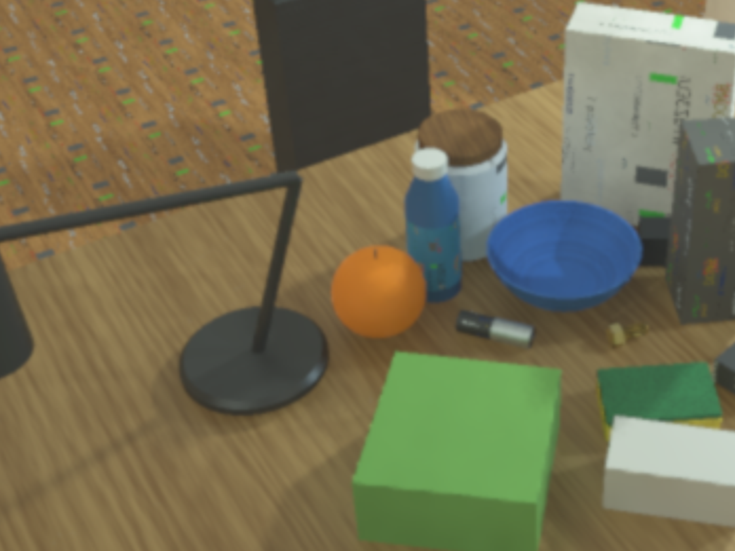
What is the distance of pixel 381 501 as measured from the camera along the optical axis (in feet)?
3.137

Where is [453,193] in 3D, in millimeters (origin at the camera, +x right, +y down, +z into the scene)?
(76, -74, 1133)

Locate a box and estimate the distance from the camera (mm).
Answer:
(676, 471), 952 mm

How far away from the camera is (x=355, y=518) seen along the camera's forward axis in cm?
97.6

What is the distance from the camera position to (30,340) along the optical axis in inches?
39.11

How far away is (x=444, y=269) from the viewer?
116.8cm

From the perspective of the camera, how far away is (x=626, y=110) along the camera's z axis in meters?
1.175

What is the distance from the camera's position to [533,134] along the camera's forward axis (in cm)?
139.5

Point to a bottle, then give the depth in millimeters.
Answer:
[434, 224], 1133 millimeters

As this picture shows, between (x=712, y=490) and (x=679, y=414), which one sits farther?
(x=679, y=414)

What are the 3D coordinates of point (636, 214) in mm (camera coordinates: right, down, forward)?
(269, -61, 1248)

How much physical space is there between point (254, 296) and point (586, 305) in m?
0.314

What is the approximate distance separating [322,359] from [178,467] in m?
0.150

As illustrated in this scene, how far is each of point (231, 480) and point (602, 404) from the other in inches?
12.08

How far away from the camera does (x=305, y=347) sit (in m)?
1.136

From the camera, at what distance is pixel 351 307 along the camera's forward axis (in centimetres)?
112.1

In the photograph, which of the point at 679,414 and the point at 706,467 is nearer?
the point at 706,467

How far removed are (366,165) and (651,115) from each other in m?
0.336
